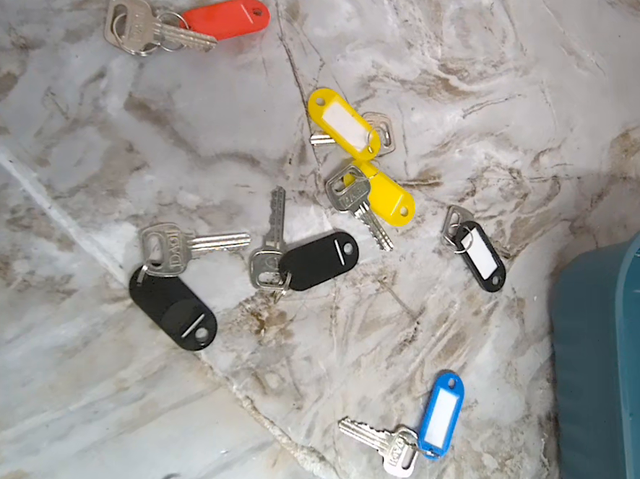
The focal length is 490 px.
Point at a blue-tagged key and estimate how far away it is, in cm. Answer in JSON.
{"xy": [447, 395], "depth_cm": 29.2}
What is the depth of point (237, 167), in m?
0.259
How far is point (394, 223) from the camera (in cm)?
29.0
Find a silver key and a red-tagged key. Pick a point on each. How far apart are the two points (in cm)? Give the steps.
Silver key: at (346, 188), depth ≈ 28.0 cm
Red-tagged key: at (240, 16), depth ≈ 26.1 cm
Difference across the image ≈ 10.1 cm
Depth difference = 28.0 − 26.1 = 1.9 cm
Distance = √(difference across the image² + depth difference²) = √(10.1² + 1.9²) = 10.3 cm
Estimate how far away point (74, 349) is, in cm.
22.3
